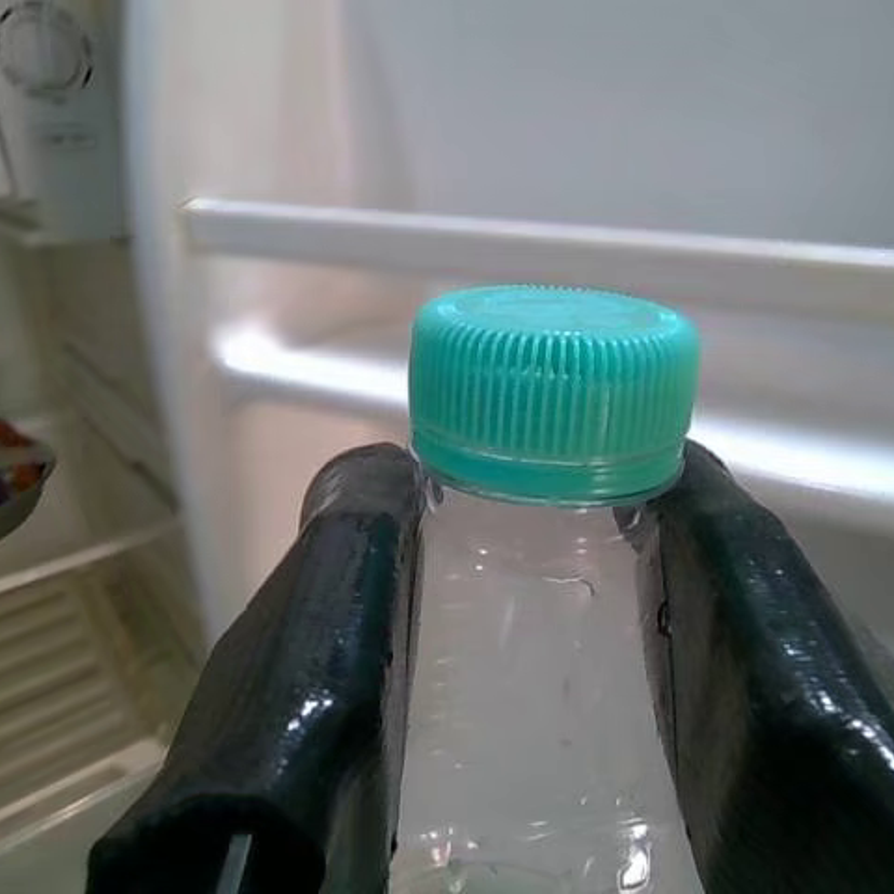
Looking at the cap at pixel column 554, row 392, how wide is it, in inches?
Around 1.2in.
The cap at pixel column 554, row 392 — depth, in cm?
Around 7.0cm.
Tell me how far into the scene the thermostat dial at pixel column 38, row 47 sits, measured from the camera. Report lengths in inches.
Around 13.3in.
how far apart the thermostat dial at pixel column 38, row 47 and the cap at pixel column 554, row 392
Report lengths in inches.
Around 14.8in.
